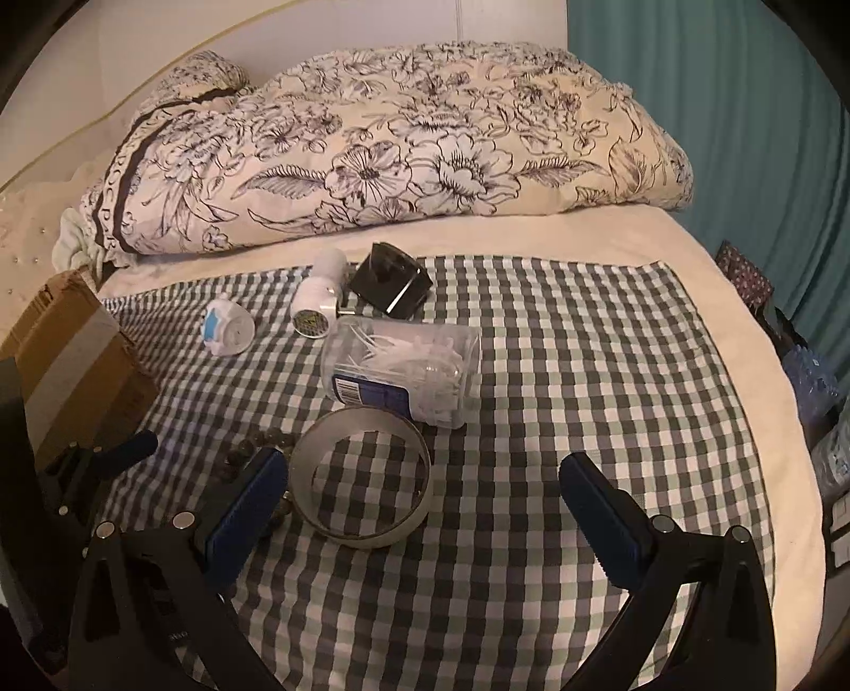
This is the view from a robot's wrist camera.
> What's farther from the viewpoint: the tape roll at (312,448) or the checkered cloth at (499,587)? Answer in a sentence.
I'd go with the tape roll.
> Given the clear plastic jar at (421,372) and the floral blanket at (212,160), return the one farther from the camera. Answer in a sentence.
The farther one is the floral blanket.
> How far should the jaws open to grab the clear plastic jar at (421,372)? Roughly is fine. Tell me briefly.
Close to 2 in.
